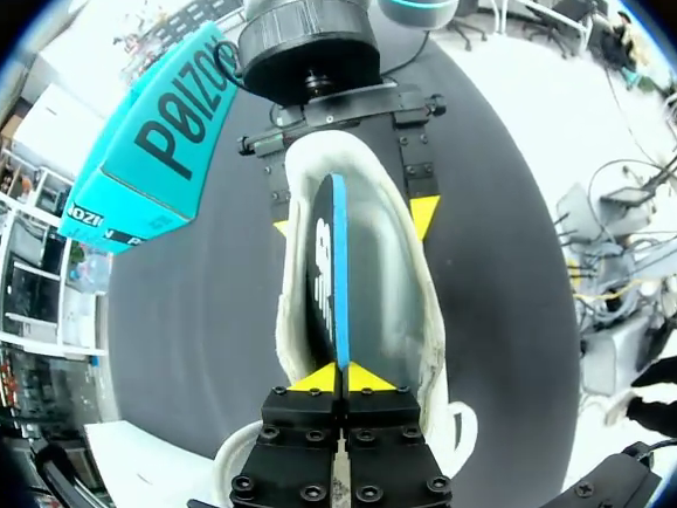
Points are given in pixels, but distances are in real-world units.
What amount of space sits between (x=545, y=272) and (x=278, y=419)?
0.226 meters

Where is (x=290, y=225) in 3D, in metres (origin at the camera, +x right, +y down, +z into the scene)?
(-0.028, -0.017, 0.142)

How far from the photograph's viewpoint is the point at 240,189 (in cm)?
27.9

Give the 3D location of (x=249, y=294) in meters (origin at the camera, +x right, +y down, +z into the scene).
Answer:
(-0.088, 0.039, 0.232)

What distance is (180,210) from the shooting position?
265mm

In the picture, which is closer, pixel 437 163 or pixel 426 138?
pixel 426 138

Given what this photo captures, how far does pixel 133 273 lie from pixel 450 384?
0.474 metres

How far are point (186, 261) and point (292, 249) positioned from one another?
21.6 cm

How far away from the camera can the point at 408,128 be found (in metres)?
0.143

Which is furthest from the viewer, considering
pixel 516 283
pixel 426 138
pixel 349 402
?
pixel 516 283

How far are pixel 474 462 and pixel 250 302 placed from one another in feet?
0.852

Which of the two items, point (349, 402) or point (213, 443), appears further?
point (213, 443)

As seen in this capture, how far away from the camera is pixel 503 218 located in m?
0.184

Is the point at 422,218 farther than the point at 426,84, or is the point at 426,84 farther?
the point at 426,84

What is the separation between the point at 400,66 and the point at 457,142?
175 mm

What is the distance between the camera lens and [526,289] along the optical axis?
162 mm

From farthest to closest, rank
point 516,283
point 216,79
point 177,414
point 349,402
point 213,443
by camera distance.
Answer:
point 216,79
point 177,414
point 213,443
point 516,283
point 349,402

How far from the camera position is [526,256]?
0.555ft

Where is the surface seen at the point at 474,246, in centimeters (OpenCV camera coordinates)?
(11.4, -0.8, 18.6)

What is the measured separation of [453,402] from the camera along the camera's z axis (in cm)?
15.3

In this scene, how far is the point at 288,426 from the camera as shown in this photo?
71 millimetres

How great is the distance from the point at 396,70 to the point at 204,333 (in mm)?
423

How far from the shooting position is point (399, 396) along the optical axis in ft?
0.269
